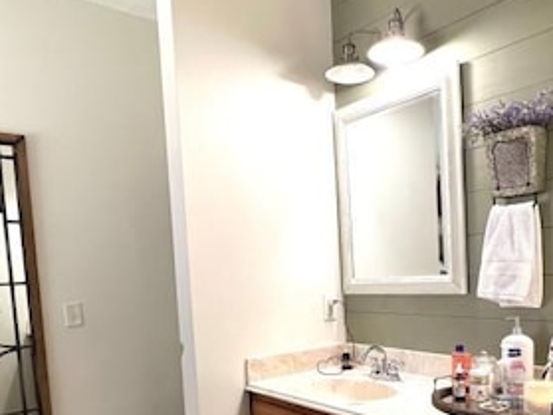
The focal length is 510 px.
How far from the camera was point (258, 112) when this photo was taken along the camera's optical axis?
2.18 meters

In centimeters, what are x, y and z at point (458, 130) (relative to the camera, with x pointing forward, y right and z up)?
(184, 67, 27)

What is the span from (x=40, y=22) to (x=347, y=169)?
1.64 m

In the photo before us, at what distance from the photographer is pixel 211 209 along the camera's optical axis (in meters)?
2.00

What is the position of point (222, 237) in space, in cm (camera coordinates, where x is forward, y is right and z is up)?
(201, -19, -13)

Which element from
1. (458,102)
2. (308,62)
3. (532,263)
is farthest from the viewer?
(308,62)

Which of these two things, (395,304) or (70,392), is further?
(70,392)

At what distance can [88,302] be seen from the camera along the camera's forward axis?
2707mm

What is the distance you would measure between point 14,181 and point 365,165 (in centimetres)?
162

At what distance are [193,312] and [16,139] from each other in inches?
51.9

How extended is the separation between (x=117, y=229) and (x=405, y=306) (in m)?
1.61

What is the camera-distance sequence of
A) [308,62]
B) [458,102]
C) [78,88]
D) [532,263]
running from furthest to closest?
1. [78,88]
2. [308,62]
3. [458,102]
4. [532,263]

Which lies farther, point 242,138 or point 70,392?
point 70,392

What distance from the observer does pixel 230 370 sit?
1.95 meters

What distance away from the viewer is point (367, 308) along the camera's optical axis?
2.16 meters

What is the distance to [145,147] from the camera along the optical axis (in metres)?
2.99

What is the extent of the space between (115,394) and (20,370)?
45cm

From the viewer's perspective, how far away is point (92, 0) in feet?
9.71

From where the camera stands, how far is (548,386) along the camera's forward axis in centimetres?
123

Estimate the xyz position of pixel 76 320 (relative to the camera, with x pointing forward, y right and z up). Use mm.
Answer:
(2658, -976, -591)

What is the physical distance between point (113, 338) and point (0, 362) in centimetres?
50

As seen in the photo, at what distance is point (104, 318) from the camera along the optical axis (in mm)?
2735

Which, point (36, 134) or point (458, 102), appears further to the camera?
point (36, 134)
